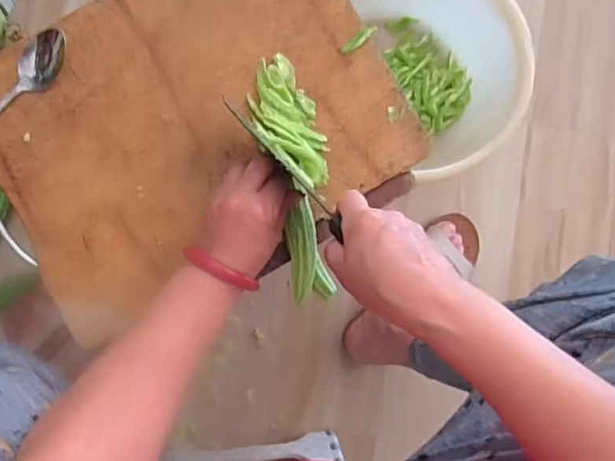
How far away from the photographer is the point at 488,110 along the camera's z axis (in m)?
0.75

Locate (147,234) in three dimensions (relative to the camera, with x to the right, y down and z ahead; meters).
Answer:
(-0.156, 0.004, 0.474)

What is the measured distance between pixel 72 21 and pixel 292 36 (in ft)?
0.70

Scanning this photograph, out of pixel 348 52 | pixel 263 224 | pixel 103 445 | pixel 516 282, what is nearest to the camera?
pixel 103 445

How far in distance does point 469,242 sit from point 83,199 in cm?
53.2

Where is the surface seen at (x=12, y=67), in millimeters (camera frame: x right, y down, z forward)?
(-289, -161, 457)

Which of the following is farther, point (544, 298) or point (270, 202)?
point (544, 298)

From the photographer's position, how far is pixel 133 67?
480 millimetres

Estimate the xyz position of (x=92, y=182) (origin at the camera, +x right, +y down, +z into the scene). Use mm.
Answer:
(-208, -46, 463)

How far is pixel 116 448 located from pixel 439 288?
23.4cm

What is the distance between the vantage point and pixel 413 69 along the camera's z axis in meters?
0.77

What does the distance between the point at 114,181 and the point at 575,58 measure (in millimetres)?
699

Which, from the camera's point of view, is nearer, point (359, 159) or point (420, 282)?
point (420, 282)

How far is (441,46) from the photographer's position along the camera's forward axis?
0.79 m

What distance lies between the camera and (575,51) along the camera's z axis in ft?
2.74

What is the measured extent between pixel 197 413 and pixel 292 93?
44.6cm

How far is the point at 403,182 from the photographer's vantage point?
0.54m

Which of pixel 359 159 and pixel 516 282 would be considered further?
pixel 516 282

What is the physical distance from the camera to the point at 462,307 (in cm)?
35.0

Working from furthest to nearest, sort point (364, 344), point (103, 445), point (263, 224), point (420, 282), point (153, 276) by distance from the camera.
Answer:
point (364, 344)
point (153, 276)
point (263, 224)
point (420, 282)
point (103, 445)

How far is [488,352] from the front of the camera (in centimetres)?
33.6

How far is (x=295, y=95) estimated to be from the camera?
501 mm

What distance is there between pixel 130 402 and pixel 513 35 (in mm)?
640
